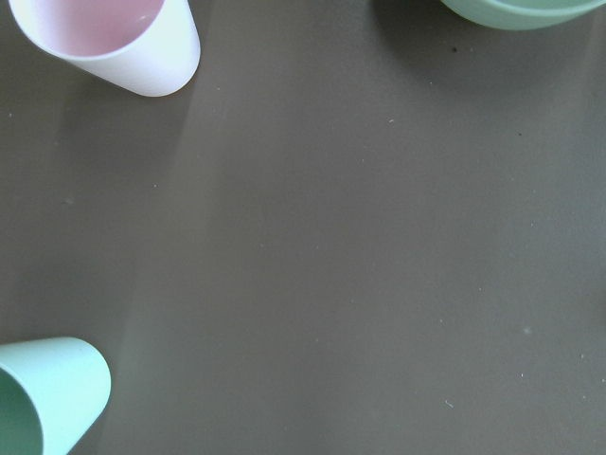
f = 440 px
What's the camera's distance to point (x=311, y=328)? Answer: 26.8 cm.
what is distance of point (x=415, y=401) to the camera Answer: 26.4 cm.
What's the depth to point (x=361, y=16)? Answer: 27.2 cm.
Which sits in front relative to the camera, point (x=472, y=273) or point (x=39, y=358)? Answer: Point (x=39, y=358).
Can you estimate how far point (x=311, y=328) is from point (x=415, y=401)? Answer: 7.6 cm.
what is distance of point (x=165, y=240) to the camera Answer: 27.3 cm.
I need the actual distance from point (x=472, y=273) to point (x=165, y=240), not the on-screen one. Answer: 19.0 cm.
